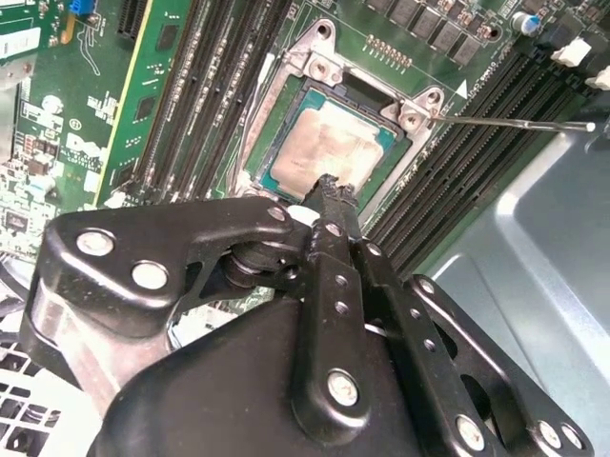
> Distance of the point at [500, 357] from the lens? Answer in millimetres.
100 mm.
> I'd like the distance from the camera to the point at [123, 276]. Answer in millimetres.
65 mm.
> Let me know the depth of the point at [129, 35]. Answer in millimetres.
143 mm.
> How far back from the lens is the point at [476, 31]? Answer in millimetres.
151 mm.
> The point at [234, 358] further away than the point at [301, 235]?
No.
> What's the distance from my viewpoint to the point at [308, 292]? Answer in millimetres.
86 mm.
